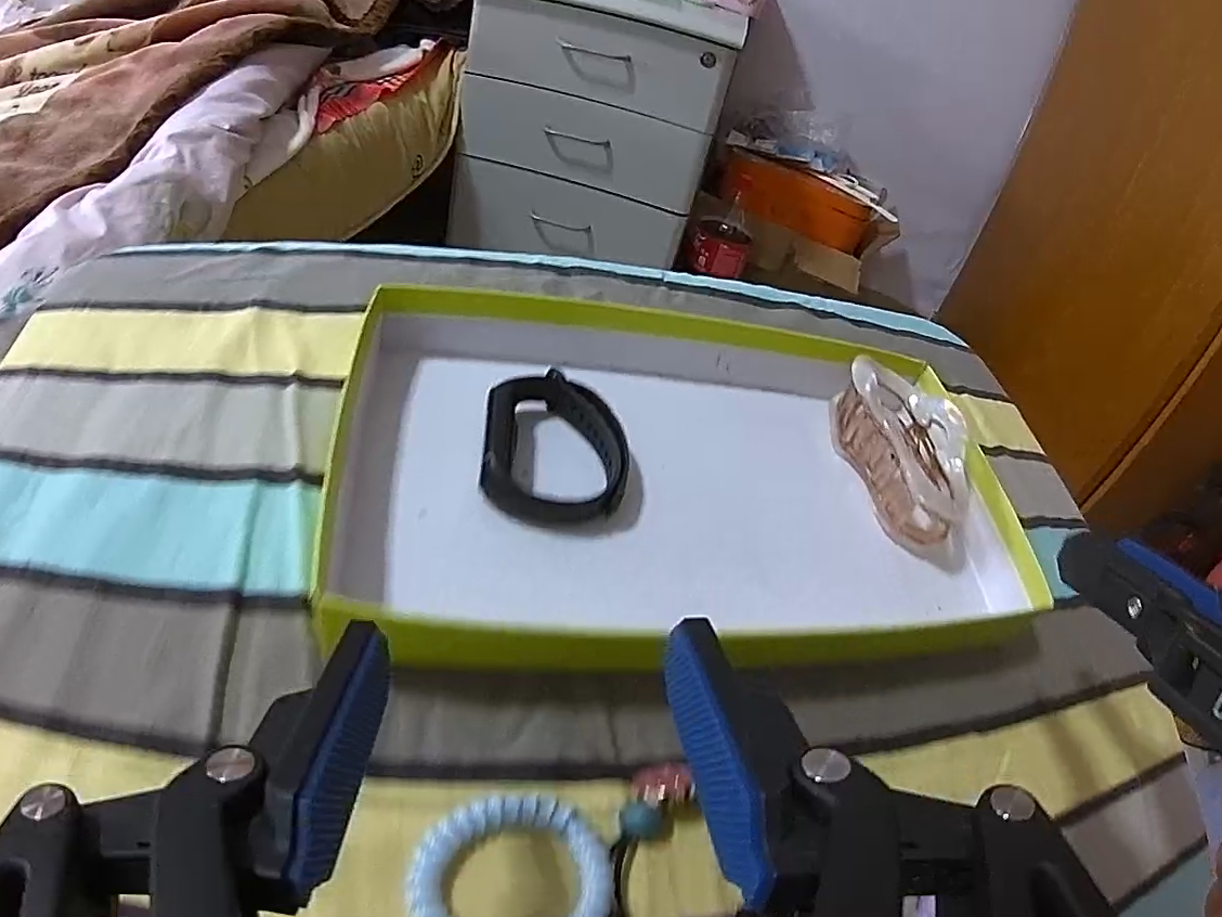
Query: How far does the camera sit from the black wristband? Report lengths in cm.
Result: 26.2 cm
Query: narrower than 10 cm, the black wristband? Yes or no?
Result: yes
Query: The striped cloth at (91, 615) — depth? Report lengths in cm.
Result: 18.2 cm
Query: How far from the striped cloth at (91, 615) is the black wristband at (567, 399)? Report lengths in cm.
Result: 19.3 cm
